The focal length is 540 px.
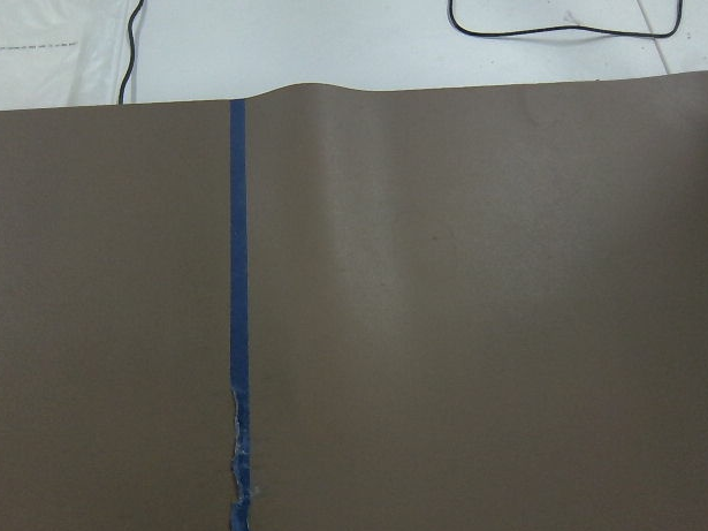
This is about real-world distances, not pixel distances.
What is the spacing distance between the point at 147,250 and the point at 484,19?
42.9 centimetres

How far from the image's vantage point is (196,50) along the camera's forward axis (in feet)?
1.743

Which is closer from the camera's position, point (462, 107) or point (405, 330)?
point (405, 330)

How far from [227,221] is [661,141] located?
301mm

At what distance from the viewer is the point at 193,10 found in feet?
1.810

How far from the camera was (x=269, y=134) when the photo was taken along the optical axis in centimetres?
36.3

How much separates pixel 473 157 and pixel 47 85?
1.324ft

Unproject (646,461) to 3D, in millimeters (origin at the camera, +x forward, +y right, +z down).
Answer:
(286, 158, 106)

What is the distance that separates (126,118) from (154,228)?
0.294ft

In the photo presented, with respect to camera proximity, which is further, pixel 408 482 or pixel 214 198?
pixel 214 198

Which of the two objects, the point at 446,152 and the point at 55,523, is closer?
the point at 55,523

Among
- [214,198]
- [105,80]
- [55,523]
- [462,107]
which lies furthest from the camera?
[105,80]

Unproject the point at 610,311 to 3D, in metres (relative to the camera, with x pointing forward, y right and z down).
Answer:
(0.320, 0.154, 0.028)

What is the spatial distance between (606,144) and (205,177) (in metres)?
0.272

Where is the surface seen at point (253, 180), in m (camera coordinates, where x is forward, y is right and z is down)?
(0.349, -0.065, -0.055)

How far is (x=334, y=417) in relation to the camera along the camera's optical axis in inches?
11.45

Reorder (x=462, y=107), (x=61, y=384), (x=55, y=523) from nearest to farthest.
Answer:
(x=55, y=523) → (x=61, y=384) → (x=462, y=107)

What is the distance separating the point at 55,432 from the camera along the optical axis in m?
0.284

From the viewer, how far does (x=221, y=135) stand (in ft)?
1.190

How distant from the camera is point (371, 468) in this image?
281 millimetres

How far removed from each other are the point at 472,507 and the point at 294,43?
454 millimetres

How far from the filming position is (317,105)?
14.62 inches

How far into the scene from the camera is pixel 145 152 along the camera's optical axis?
1.166 feet
